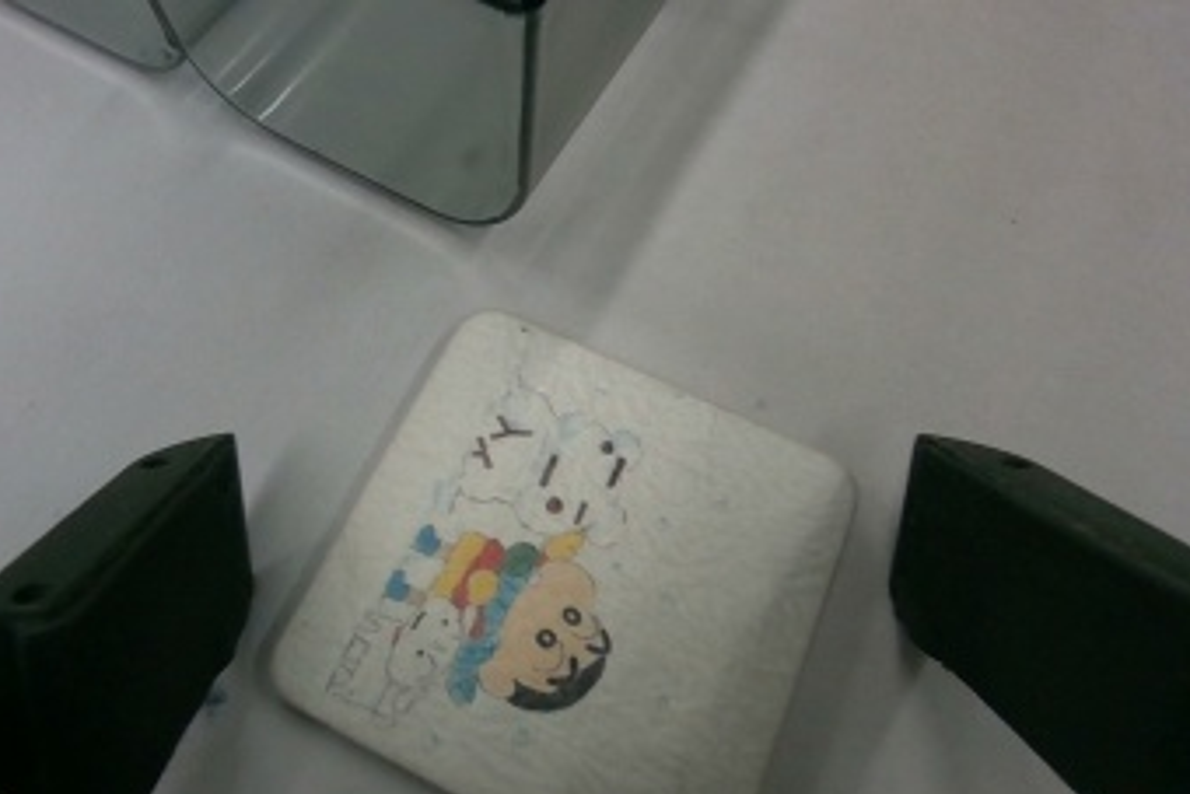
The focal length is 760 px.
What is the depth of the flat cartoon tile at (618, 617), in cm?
9.6
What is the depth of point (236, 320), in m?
0.115
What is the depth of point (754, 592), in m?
0.096
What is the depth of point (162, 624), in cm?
7.0
